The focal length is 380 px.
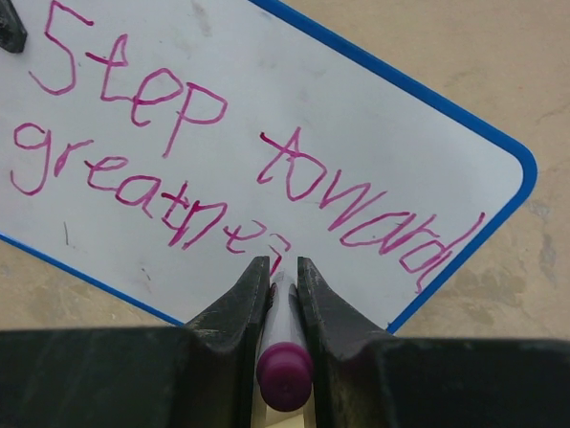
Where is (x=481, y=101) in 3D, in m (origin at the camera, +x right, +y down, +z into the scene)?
(0.157, -0.090, 0.297)

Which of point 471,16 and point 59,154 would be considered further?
point 471,16

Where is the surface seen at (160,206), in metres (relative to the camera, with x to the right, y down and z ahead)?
(-0.073, -0.004, 0.221)

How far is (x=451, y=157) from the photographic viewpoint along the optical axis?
176 mm

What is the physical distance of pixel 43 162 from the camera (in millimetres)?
221

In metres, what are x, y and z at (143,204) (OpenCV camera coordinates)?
(-0.083, -0.006, 0.223)

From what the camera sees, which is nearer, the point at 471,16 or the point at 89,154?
the point at 89,154

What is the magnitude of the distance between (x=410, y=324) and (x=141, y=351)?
282 mm

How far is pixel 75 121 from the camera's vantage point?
20.5 cm

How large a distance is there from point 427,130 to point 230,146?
0.317 feet

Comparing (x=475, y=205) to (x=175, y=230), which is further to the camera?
(x=175, y=230)

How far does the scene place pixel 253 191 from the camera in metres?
0.206

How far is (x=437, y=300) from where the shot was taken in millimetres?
286

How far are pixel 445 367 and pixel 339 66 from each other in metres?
0.156

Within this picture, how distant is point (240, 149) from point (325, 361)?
5.84 inches

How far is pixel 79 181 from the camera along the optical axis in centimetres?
22.3

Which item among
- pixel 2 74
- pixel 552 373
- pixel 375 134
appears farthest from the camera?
pixel 2 74

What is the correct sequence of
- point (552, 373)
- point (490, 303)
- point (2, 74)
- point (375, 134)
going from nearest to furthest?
point (552, 373), point (375, 134), point (2, 74), point (490, 303)

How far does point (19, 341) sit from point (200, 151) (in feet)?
0.571

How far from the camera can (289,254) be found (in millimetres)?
220

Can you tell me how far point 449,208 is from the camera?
188 mm

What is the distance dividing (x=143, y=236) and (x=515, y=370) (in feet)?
0.750

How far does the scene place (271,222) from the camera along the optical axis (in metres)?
0.213
